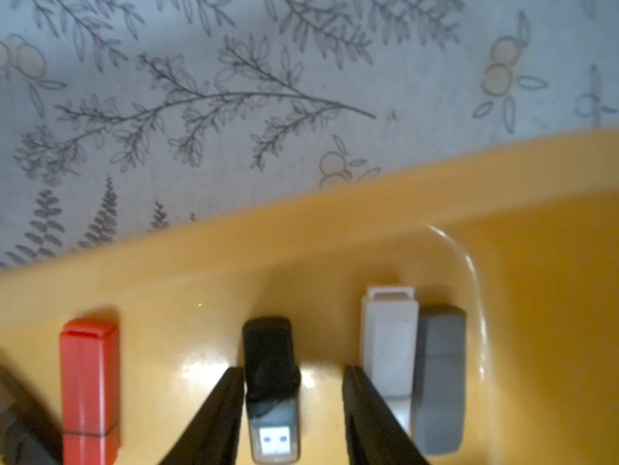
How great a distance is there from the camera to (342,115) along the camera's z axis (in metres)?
0.087

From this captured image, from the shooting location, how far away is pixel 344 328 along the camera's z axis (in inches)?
3.87

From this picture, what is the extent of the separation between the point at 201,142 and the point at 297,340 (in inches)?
2.93

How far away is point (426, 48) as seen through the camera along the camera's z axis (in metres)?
0.085

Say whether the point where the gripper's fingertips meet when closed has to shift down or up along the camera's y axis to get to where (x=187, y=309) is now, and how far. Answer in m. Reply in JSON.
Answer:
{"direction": "up", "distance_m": 0.024}

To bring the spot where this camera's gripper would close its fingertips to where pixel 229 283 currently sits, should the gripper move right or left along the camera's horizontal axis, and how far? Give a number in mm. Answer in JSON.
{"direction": "left", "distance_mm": 23}

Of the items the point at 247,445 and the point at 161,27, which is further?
the point at 247,445

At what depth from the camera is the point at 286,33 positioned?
0.081m

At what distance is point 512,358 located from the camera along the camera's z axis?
3.93 inches

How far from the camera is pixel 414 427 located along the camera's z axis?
0.101 metres

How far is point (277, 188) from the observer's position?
0.090 meters

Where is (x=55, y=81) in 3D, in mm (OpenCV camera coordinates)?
(-82, -45, 78)

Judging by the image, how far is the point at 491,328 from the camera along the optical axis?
0.332 ft

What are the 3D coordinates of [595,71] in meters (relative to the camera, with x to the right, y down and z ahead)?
(0.092, -0.048, 0.090)

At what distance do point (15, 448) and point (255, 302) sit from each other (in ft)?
0.344

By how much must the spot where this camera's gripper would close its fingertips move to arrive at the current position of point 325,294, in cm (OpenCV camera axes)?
(1.1, -3.0, 0.0)

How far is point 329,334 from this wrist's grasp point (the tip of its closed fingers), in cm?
2.0

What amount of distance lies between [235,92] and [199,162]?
0.080ft

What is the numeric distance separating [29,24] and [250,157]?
7.6 cm

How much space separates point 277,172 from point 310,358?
6.6 centimetres

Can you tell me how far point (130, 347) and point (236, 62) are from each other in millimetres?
102

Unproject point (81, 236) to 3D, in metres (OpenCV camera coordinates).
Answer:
(-0.083, 0.002, 0.088)

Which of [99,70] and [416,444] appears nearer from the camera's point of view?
[99,70]

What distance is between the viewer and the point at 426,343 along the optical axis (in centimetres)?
9.4
